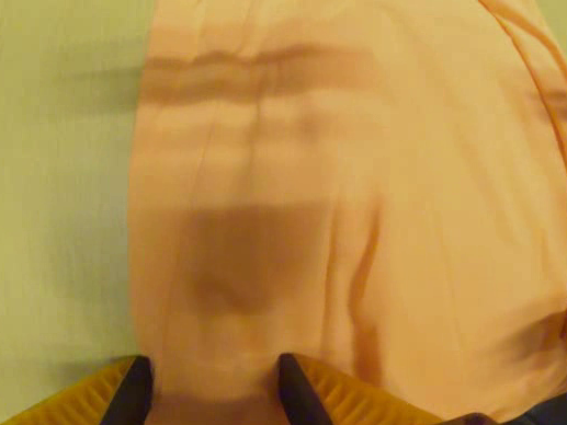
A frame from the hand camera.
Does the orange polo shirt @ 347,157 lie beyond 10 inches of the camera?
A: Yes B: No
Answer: B
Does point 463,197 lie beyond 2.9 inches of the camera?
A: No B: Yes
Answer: B
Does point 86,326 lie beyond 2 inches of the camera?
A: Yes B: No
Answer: A
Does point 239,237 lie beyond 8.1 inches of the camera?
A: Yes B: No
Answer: B
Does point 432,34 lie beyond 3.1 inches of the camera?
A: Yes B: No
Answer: A
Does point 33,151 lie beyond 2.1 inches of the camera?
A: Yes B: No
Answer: A
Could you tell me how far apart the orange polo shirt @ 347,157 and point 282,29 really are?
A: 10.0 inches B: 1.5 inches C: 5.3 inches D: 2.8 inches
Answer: D
